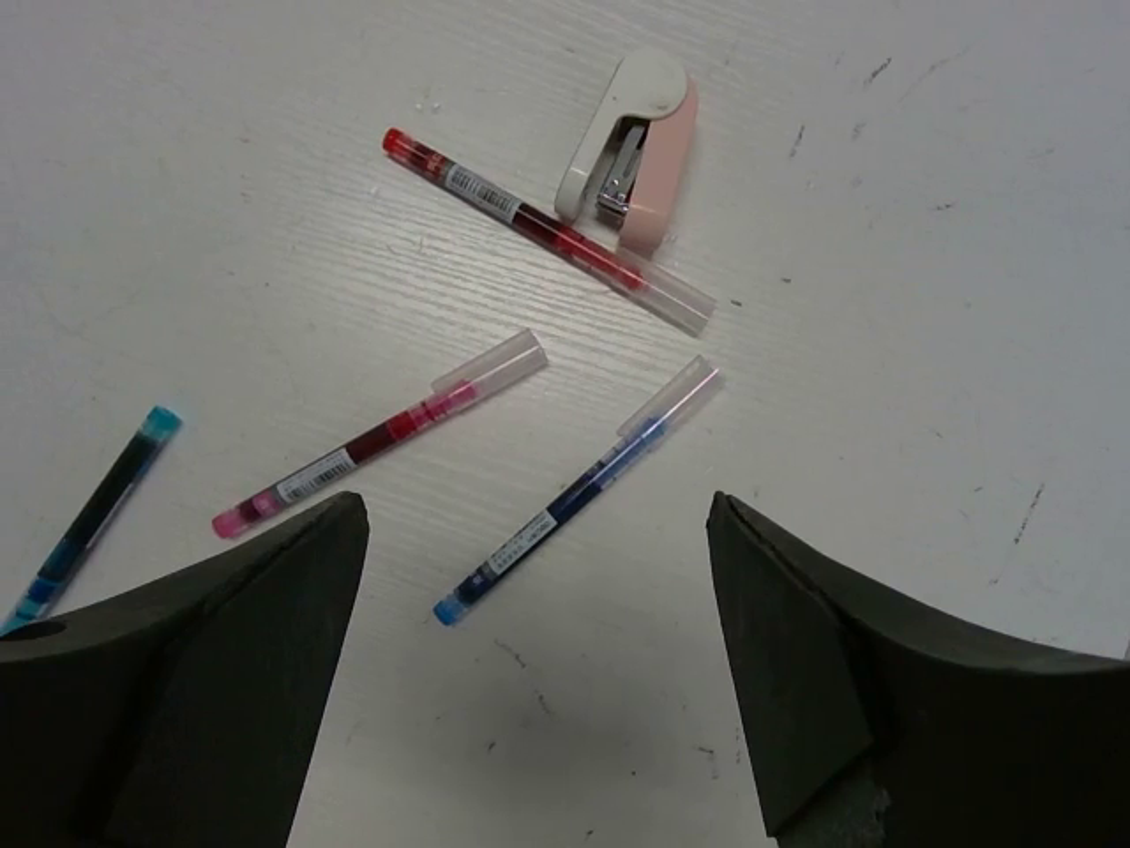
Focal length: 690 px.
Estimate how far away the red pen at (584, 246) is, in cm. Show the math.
Actual size ~ 14.1 cm
Endpoints: (389, 132), (707, 319)
Size in the image = sqrt((707 - 389)**2 + (319 - 132)**2) = 369 px
Distance from the camera = focal length * actual size / size in the image = 690 * 14.1 / 369 = 26.4 cm
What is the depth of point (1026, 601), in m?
0.27
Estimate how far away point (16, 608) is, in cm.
26.0
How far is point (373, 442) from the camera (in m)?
0.26
